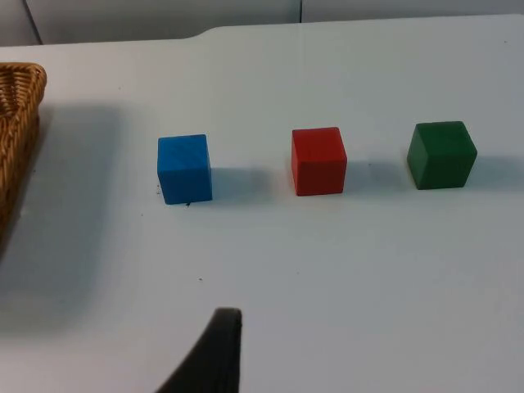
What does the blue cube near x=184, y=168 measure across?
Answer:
Around 49 mm.
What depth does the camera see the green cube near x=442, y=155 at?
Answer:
Around 472 mm.
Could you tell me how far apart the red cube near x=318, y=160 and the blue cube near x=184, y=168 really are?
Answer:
Around 127 mm.
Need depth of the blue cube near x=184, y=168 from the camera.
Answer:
Around 473 mm.
